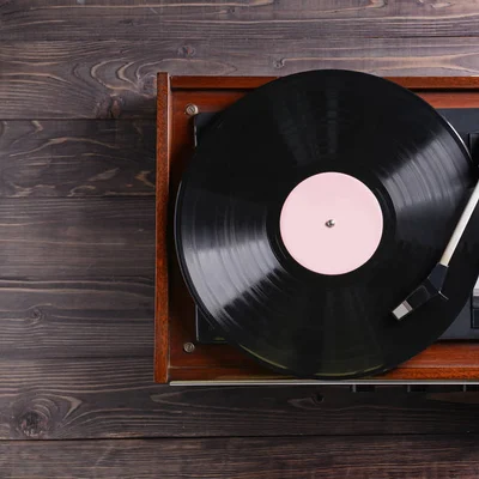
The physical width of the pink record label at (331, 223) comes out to 3.9 in.
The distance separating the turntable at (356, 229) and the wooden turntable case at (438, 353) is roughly 6.0 in.
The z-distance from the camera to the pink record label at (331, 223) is 38.9 in.
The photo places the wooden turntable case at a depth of 40.0 in.
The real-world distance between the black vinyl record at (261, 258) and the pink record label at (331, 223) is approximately 3.0 in.
